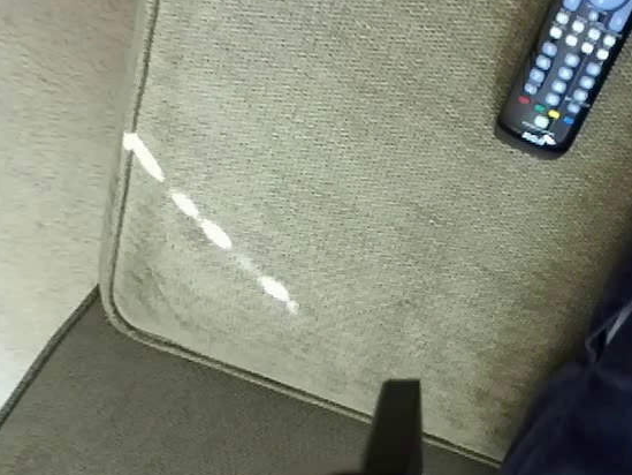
Depth estimate for the point at (x=446, y=332), please. I need it in inches. Number only. Answer: 24.5
Say which is nearer to the lens: the point at (x=173, y=454) or the point at (x=526, y=251). Answer: point at (x=526, y=251)
From the camera, how far is the point at (x=302, y=52) in inches? Number only. Answer: 21.6
How far away from the viewer does the point at (x=257, y=125) sit in inches? Number only. Answer: 23.1
Okay, the point at (x=587, y=409) versus the point at (x=124, y=334): which one's closer to the camera? Answer: point at (x=587, y=409)
